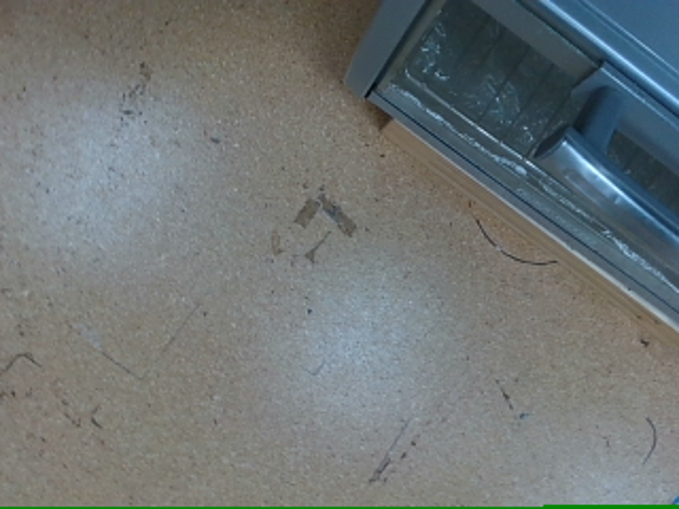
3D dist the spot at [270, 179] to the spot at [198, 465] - 23.1 cm
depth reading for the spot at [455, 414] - 53.0 cm
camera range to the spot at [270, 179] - 50.4 cm
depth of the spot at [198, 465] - 51.0 cm
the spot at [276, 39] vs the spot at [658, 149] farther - The spot at [276, 39]
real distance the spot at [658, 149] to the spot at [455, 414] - 29.8 cm
